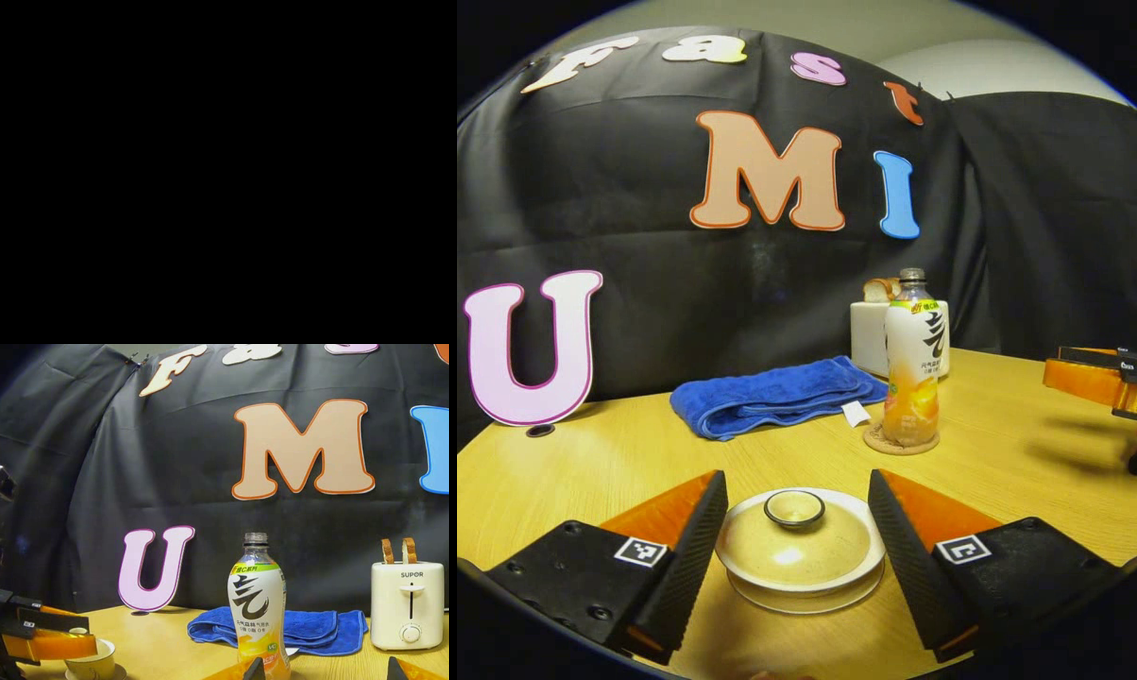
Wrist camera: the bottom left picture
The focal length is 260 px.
**I'm trying to tell which is farther from the camera, the blue towel located at column 308, row 630 or the bottle located at column 256, row 617.**
blue towel

**Between the toaster located at column 408, row 603 and the blue towel located at column 308, row 630, what's the distance (centimetres)? Just the number.**
21.1

**Out of the toaster located at column 408, row 603 and the spot at pixel column 391, row 533, which one is the farther away?**
spot at pixel column 391, row 533

**From this vantage point, how far off is the spot at pixel column 416, row 509 (centimetres)? Just the number.**
51.3

